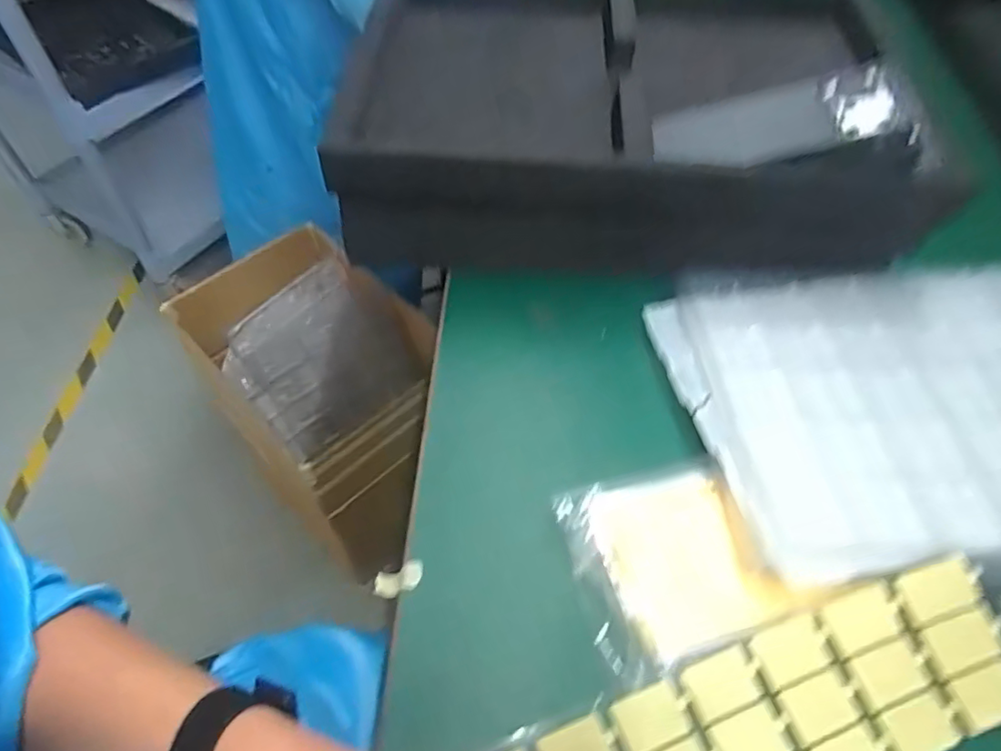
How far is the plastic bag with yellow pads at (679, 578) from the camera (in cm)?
33.4
